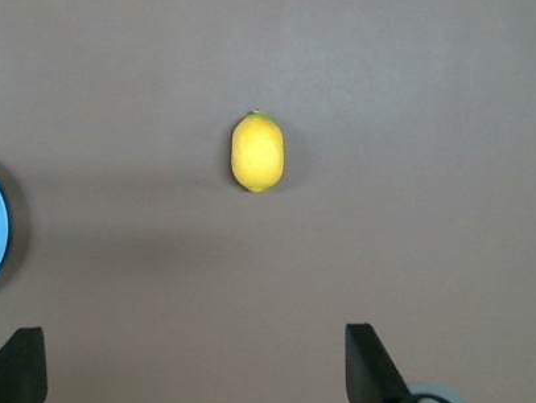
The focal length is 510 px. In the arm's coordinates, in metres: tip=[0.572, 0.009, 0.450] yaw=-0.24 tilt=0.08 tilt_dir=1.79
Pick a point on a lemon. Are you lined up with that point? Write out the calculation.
Lemon: at (258, 157)
Spot straight below the gripper: (231, 177)
Offset right in the image ≈ 0.031 m
Offset up in the image ≈ 0.027 m
Image right, in the arm's axes = (cos(yaw), sin(yaw)) = (cos(-0.24), sin(-0.24)) = (0.971, -0.238)
Image up, in the arm's axes = (-sin(yaw), cos(yaw)) = (0.238, 0.971)
Move = offset right × image right + offset up × image up = 0.031 × (0.971, -0.238) + 0.027 × (0.238, 0.971) = (0.037, 0.019) m
Goal = tip + move = (0.572, 0.009) + (0.037, 0.019) = (0.609, 0.028) m
Distance to move = √(0.037² + 0.019²) = 0.042 m
Lined up (within 0.02 m)? 0.042 ≥ 0.02, so no
